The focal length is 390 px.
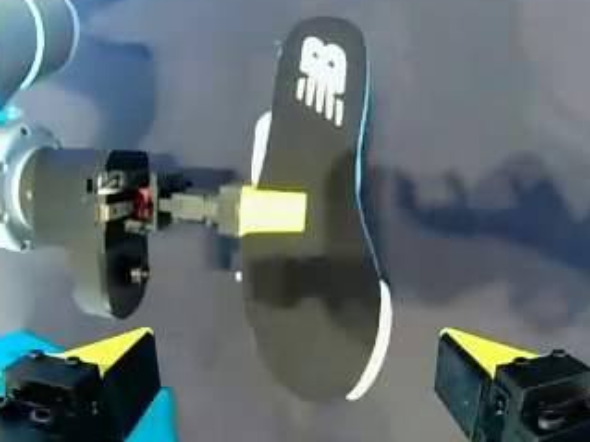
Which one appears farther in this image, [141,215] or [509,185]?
[509,185]

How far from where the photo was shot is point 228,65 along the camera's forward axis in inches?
17.39

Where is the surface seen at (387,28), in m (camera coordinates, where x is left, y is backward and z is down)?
(-0.102, -0.383, -0.209)

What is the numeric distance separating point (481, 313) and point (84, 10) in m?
0.727

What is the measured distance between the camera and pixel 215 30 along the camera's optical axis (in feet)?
1.461

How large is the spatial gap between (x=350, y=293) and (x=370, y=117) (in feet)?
0.735

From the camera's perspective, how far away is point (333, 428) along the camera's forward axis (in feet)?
1.372

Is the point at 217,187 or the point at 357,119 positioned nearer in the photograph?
the point at 357,119

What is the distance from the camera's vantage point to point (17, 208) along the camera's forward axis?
22.3 cm

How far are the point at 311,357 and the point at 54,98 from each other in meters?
0.583

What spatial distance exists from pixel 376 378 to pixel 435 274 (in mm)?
132

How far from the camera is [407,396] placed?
0.391 meters

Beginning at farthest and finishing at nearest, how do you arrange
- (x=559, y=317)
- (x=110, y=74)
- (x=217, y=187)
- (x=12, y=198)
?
1. (x=110, y=74)
2. (x=217, y=187)
3. (x=559, y=317)
4. (x=12, y=198)

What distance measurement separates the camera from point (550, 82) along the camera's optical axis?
0.332 meters

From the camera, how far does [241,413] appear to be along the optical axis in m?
0.455

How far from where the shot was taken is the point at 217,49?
44.5 cm

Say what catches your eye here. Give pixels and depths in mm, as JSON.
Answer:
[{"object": "insole", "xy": [319, 196], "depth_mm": 234}]

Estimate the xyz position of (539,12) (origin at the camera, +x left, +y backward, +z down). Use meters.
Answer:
(-0.274, -0.328, -0.227)
